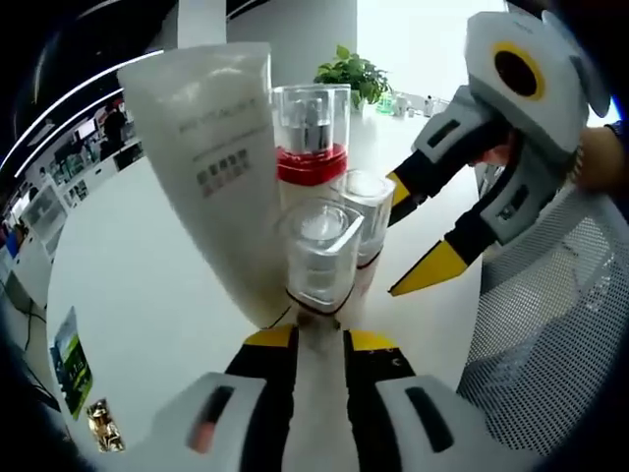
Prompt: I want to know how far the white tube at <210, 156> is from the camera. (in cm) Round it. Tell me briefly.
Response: 6 cm, roughly.

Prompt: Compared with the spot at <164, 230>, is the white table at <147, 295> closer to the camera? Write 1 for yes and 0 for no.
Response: 1

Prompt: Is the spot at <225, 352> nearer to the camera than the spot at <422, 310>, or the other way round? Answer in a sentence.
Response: The spot at <225, 352> is closer.

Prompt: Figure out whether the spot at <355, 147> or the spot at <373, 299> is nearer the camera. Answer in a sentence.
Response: The spot at <373, 299> is closer to the camera.

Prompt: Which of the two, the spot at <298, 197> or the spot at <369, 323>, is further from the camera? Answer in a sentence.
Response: The spot at <369, 323> is further.

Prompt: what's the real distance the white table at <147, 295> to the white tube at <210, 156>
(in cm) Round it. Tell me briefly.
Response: 22 cm

